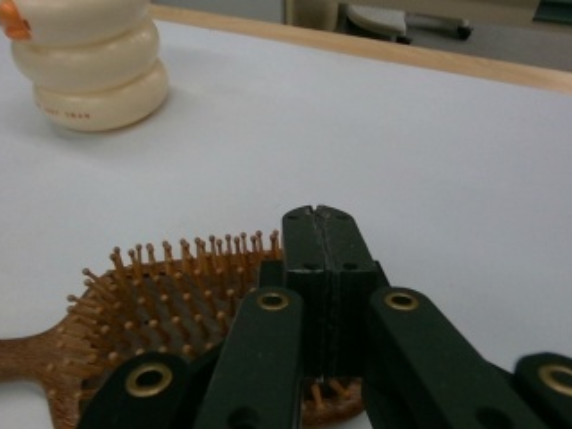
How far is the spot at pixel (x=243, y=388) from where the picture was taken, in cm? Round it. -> Approx. 5 centimeters.
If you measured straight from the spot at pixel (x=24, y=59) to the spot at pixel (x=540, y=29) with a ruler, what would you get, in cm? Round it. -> Approx. 139 centimeters.
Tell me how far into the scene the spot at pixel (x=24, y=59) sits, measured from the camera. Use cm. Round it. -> Approx. 25 centimeters.
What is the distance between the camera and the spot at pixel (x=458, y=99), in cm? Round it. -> Approx. 32 centimeters.
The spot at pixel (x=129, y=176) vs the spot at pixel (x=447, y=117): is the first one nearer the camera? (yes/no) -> Yes.
